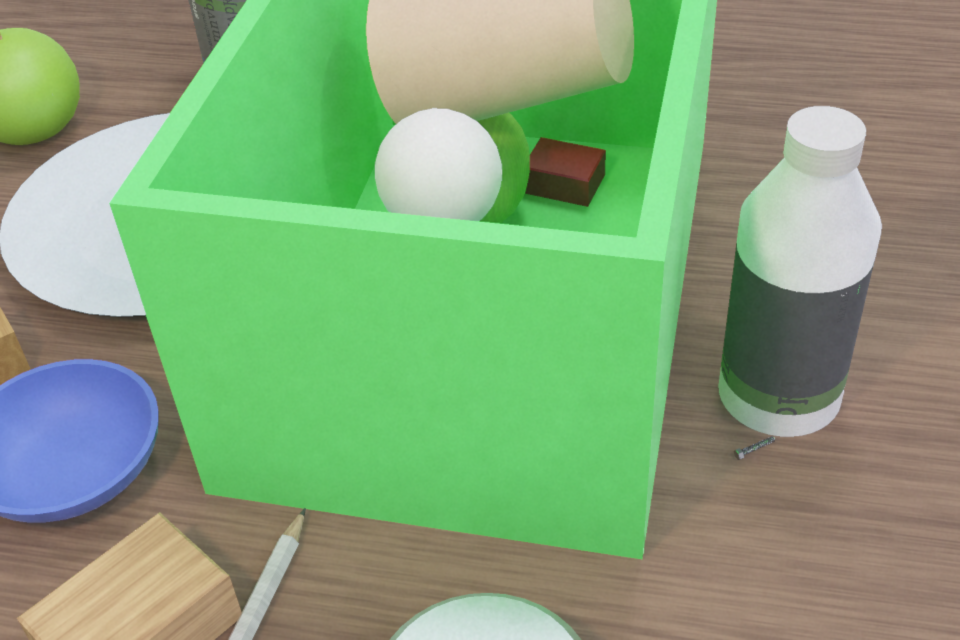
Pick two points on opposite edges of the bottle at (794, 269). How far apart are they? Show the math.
Physical size ≈ 5.6 cm
Endpoints: (734, 261), (869, 280)
Size in pixels = √((869 - 734)² + (280 - 261)²) = 136 px
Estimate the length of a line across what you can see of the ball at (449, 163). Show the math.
Physical size ≈ 5.5 cm
Endpoints: (377, 156), (501, 169)
Size in pixels = √((501 - 377)² + (169 - 156)²) = 125 px
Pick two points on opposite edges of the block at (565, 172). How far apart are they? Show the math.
Physical size ≈ 3.5 cm
Endpoints: (560, 200), (571, 143)
Size in pixels = √((571 - 560)² + (200 - 143)²) = 58 px
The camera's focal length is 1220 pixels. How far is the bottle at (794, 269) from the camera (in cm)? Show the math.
Distance from the camera = focal length × physical size / size in pixels = 1220 × 5.6 / 136 = 50.2 cm
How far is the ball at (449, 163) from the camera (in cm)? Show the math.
Distance from the camera = focal length × physical size / size in pixels = 1220 × 5.5 / 125 = 53.7 cm
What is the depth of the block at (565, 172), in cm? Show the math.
Distance from the camera = focal length × physical size / size in pixels = 1220 × 3.5 / 58 = 73.6 cm
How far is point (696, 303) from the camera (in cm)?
63.5
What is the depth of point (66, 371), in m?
0.590
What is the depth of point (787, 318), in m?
0.517
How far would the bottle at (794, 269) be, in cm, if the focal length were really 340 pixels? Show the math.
Distance from the camera = focal length × physical size / size in pixels = 340 × 5.6 / 136 = 14.0 cm
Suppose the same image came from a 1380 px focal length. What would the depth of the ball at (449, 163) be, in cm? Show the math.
Distance from the camera = focal length × physical size / size in pixels = 1380 × 5.5 / 125 = 60.7 cm
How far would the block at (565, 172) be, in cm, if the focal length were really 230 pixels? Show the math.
Distance from the camera = focal length × physical size / size in pixels = 230 × 3.5 / 58 = 13.9 cm
